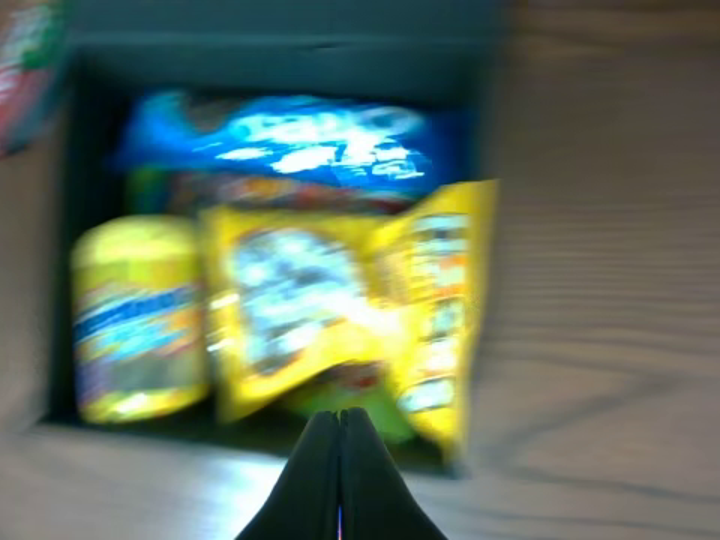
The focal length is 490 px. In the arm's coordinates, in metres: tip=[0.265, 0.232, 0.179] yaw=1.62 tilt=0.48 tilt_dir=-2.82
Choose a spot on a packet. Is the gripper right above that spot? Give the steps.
Packet: pixel (347, 293)
Spot straight below the gripper: (373, 354)
Error right in the image ≈ -0.013 m
Error up in the image ≈ 0.028 m
Image right, in the arm's axes = (cos(yaw), sin(yaw)) = (cos(1.62), sin(1.62)) = (-0.049, 0.999)
Image up, in the arm's axes = (-sin(yaw), cos(yaw)) = (-0.999, -0.049)
Move = error right × image right + error up × image up = -0.013 × (-0.049, 0.999) + 0.028 × (-0.999, -0.049) = (-0.027, -0.014) m
Target = tip + move = (0.265, 0.232) + (-0.027, -0.014) = (0.238, 0.218) m
Length of the move = √((-0.027)² + (-0.014)²) = 0.030 m
Lined up (within 0.02 m)? 0.030 ≥ 0.02, so no
